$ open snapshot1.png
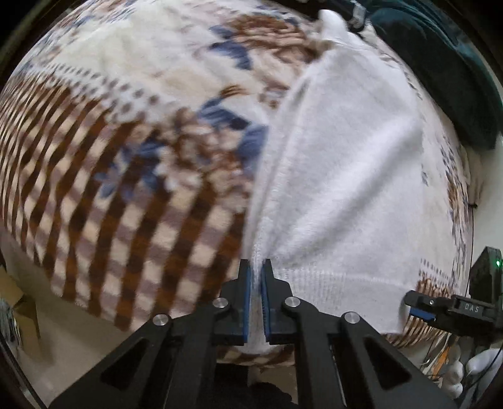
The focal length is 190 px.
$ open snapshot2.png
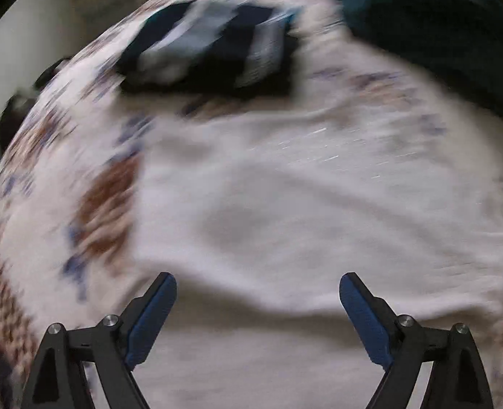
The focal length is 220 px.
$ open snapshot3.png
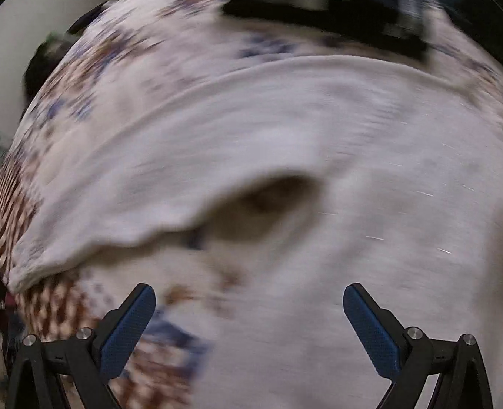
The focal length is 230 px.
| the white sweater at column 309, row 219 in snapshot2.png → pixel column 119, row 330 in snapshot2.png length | 221 mm |
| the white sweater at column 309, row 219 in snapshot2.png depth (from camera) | 247 mm |
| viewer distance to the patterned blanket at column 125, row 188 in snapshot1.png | 123 mm |
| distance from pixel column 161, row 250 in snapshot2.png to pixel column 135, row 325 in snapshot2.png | 164 mm |
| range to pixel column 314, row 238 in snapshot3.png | 196 mm |
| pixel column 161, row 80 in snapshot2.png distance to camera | 298 mm |
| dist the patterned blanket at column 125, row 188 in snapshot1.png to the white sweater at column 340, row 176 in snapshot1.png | 187 mm |
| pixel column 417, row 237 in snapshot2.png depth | 223 mm |
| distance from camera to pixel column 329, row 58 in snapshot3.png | 234 mm |
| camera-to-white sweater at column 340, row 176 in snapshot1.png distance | 167 mm |
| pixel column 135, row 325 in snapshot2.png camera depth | 69 mm |
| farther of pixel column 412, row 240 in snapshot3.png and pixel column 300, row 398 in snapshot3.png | Pixel column 412, row 240 in snapshot3.png |
